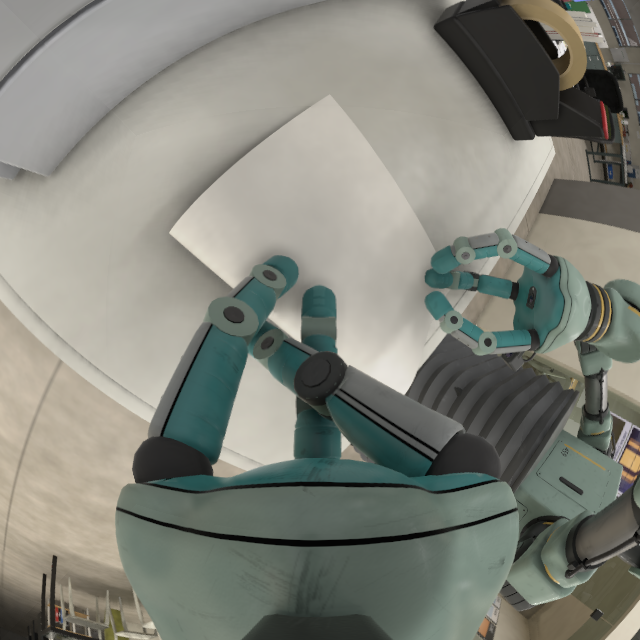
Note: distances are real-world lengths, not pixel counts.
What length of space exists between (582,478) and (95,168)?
750 mm

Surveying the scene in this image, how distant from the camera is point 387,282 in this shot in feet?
0.662

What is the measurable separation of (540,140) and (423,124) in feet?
1.090

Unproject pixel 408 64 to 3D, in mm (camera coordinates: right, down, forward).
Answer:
(78, -226, 157)

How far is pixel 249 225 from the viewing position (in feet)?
0.429

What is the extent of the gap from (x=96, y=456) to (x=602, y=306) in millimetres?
1680

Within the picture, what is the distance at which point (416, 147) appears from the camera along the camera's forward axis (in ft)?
0.617

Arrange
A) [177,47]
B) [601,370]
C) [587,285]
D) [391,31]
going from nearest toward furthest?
[177,47], [391,31], [587,285], [601,370]

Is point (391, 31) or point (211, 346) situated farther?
point (391, 31)

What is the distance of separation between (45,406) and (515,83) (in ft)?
5.463

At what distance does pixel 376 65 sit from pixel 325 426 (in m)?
0.254

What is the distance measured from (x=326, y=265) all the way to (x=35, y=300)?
0.191 meters

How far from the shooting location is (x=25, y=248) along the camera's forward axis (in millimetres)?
90

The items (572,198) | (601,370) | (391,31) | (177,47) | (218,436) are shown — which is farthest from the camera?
(572,198)

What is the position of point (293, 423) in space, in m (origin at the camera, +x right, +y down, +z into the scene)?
(-0.022, 0.088, 0.219)

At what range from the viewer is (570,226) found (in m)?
1.627

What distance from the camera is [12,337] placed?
23.28 inches

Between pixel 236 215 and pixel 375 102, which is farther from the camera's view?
pixel 375 102

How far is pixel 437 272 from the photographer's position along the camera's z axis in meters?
0.201

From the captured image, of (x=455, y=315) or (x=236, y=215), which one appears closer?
(x=236, y=215)

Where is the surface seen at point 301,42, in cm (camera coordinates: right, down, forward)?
(-1.3, -19.5, 12.0)

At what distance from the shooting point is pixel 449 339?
0.656 metres

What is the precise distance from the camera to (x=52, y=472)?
2.536 ft
